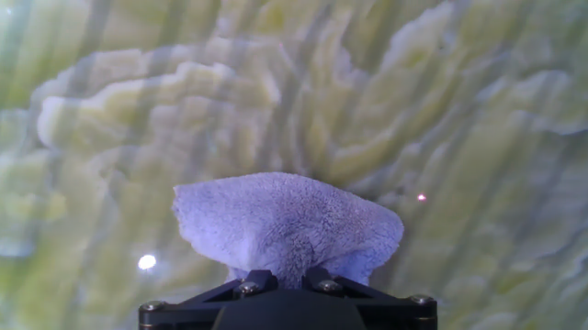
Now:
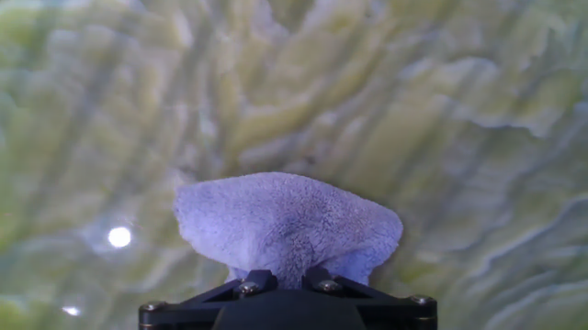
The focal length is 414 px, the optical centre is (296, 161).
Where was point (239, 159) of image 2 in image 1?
hidden
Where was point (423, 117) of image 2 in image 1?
[503, 134]
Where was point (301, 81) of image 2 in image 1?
[384, 117]
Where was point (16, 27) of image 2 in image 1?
[121, 109]
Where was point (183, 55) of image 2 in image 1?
[273, 111]
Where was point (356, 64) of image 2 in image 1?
[434, 94]
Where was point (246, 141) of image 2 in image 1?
[338, 181]
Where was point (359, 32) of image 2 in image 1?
[435, 64]
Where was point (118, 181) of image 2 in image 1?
hidden
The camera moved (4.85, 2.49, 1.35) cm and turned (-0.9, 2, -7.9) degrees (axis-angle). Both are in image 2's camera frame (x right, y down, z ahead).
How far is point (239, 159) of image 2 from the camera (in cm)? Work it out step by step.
Same point in image 1: hidden, so can't triangulate
Depth ≈ 27.1 cm
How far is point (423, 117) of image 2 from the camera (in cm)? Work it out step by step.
Same point in image 1: (503, 134)
Lens distortion: small
With the camera's turn undone = (503, 134) rotated by (0.9, -2, 7.9) degrees = (488, 155)
Parallax in x = 488 - 423 = 65 px
Pixels from centre = 488 - 296 = 192 px
Depth = (focal length * move right - pixels from centre * move ahead) / parallax = (414 * 4.85 - 192 * 1.35) / 65 = (2007.9 - 259.2) / 65 = 1748.7 / 65 = 26.9 cm
